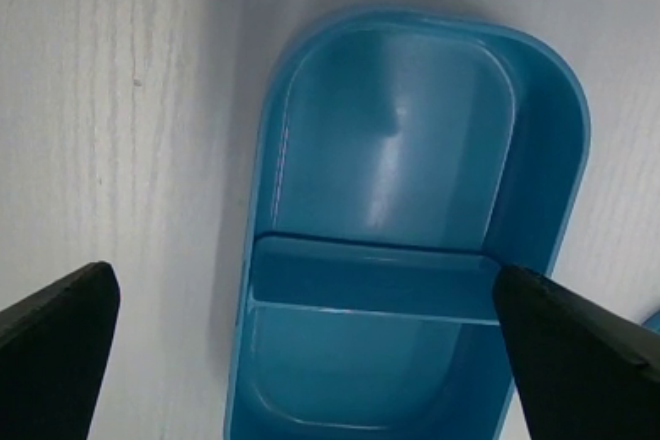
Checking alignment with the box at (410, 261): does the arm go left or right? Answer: Right
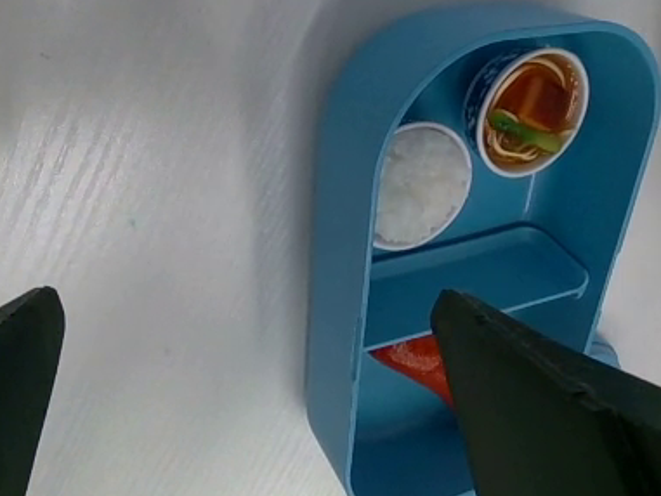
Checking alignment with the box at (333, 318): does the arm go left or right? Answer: Right
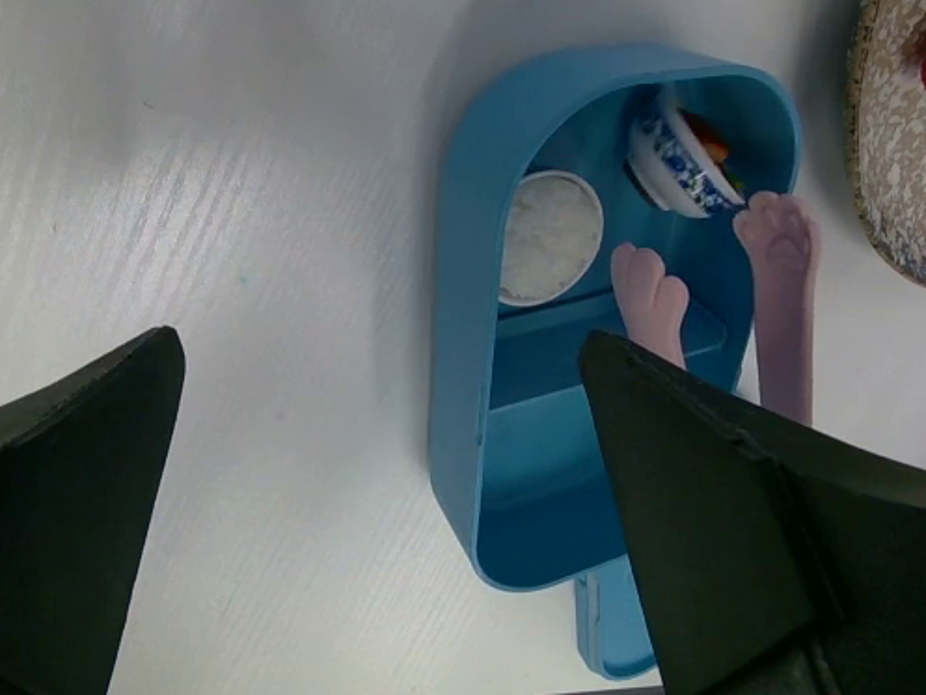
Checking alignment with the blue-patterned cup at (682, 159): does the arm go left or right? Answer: Right
